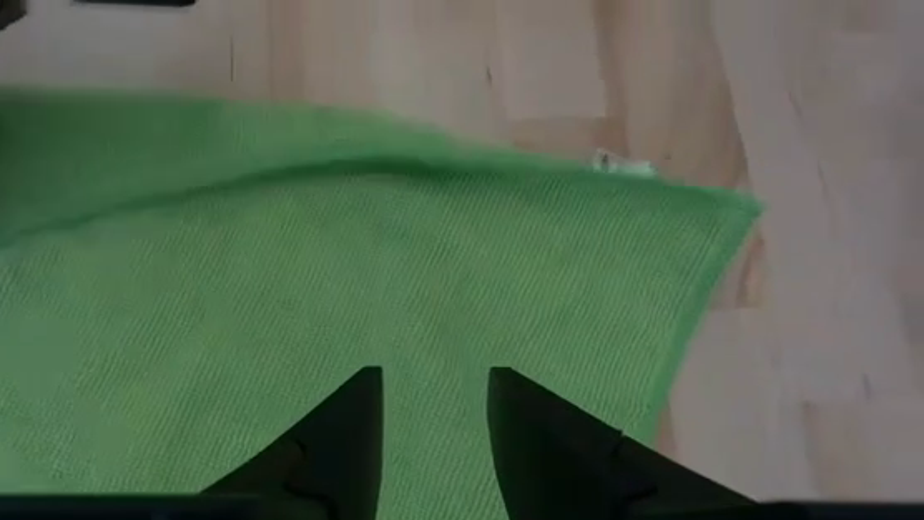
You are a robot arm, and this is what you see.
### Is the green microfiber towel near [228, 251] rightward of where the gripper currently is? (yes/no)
no

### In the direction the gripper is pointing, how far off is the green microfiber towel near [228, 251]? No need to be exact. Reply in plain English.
Counting only the direction the gripper points, the green microfiber towel near [228, 251] is ahead of the jaw tips by 9 cm.

